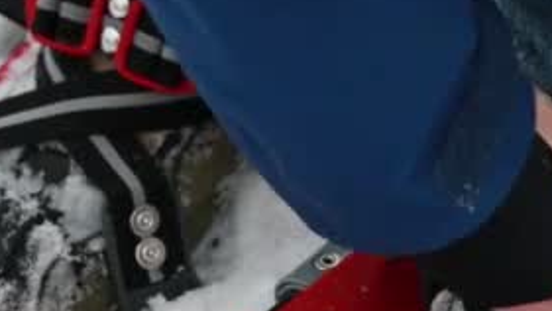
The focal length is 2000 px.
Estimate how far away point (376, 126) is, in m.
0.688
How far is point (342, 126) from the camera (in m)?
0.688
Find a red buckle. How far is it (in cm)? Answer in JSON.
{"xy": [126, 52], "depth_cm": 93.6}
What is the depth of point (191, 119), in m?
0.964
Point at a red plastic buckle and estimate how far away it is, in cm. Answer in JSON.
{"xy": [95, 8], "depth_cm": 94.2}
